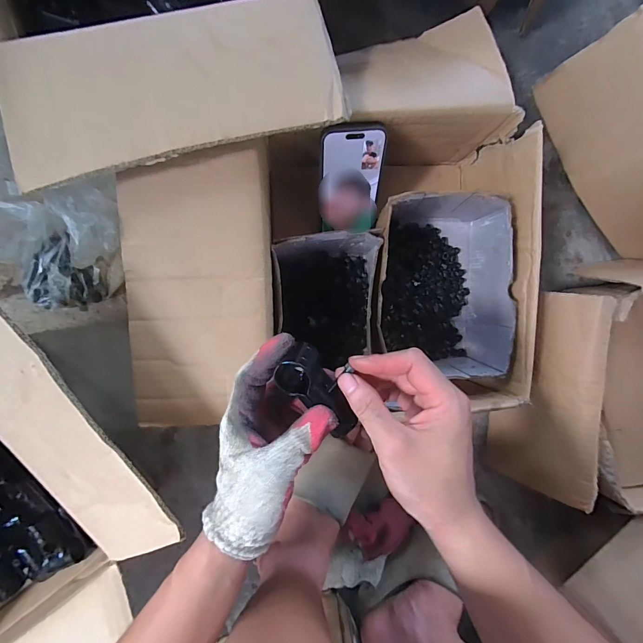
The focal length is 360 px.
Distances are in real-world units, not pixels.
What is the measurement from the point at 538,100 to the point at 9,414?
0.727 m

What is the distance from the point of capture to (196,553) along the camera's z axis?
0.900ft

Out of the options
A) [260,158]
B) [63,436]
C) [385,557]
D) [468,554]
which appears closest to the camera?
[468,554]

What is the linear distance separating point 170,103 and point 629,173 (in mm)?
570

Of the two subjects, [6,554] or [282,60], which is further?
[6,554]

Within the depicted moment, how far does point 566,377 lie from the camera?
433 millimetres

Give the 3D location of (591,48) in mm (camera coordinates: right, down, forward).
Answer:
(327, -330, 432)

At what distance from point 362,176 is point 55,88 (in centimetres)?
29.8

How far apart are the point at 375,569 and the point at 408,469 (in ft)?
1.232

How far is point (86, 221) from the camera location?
1.056 feet

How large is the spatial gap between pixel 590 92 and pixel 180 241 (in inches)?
21.18

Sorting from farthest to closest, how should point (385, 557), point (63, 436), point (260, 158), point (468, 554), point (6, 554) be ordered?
point (385, 557) → point (6, 554) → point (260, 158) → point (63, 436) → point (468, 554)

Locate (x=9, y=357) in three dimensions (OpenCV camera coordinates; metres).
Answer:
(-0.247, 0.029, 0.283)

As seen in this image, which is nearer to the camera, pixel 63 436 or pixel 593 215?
pixel 63 436

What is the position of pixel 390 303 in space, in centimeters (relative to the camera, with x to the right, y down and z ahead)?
(9.1, -2.3, 46.8)

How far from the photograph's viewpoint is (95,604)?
35.1 cm

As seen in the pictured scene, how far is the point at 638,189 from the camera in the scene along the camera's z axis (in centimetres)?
48.0

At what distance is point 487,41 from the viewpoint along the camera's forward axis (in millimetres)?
387

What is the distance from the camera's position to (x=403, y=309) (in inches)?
18.68

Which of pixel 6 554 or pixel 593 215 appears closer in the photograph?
pixel 6 554

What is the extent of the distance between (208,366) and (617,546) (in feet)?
1.812

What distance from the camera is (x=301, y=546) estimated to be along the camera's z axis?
0.414 metres

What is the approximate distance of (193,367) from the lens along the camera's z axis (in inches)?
13.99
